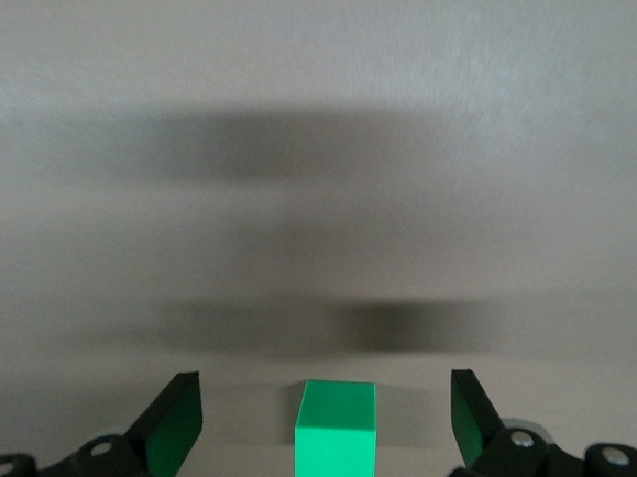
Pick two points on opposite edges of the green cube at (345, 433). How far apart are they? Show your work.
Physical size ≈ 3.5 cm
Edges: (295, 433), (376, 433)
Size in the image = 376 - 295 = 81 px
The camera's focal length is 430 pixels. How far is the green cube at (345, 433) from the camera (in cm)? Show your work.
Depth = focal length · physical size / size in the image = 430 · 3.5 / 81 = 18.6 cm
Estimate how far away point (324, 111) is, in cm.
17.5
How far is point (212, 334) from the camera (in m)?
0.204
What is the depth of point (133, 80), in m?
0.175
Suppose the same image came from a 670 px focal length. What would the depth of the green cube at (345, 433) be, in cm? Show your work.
Depth = focal length · physical size / size in the image = 670 · 3.5 / 81 = 29.0 cm
